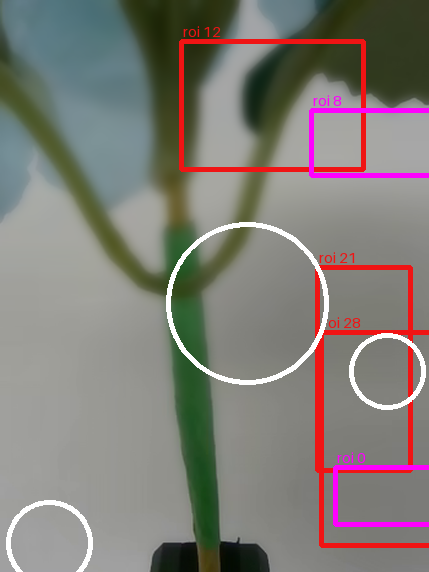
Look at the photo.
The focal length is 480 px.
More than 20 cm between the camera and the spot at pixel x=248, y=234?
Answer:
yep
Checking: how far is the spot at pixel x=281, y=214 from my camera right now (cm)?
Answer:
28.5
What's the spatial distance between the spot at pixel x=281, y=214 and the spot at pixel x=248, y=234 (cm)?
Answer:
2.2
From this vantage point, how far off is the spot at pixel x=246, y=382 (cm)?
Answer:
29.4
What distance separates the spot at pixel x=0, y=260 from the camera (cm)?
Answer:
28.6
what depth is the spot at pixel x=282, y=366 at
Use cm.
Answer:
29.3
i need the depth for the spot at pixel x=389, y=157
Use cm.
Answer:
28.3
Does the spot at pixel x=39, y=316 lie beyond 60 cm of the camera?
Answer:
nope
